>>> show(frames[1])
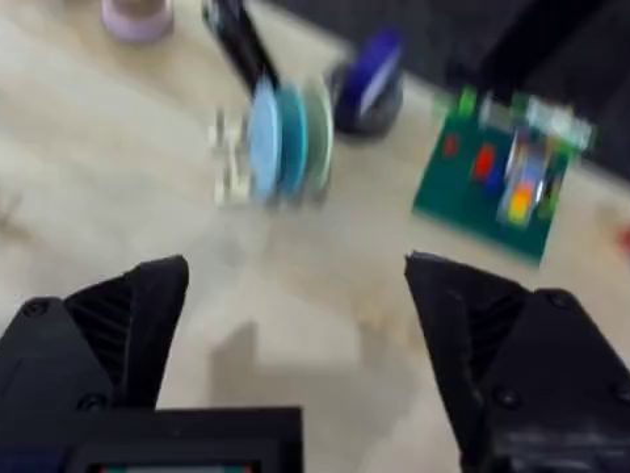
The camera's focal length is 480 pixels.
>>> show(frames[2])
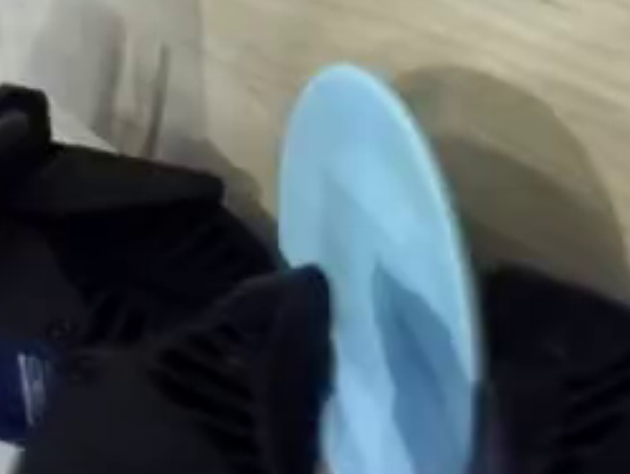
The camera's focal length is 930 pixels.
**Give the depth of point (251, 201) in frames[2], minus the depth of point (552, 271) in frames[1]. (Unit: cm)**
-26.7 centimeters

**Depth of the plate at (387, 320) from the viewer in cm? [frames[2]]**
22.0 centimeters

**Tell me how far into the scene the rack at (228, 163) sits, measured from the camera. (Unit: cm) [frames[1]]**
53.1 centimeters

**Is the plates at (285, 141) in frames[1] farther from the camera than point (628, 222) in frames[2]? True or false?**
True

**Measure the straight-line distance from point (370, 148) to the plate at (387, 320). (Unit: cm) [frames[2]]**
4.1 centimeters

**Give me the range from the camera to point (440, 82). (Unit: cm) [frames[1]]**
167.4 centimeters

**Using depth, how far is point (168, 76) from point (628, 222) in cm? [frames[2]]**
18.0 centimeters

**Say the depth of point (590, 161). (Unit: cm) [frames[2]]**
20.0 centimeters

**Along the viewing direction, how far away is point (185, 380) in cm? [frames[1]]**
45.8 centimeters

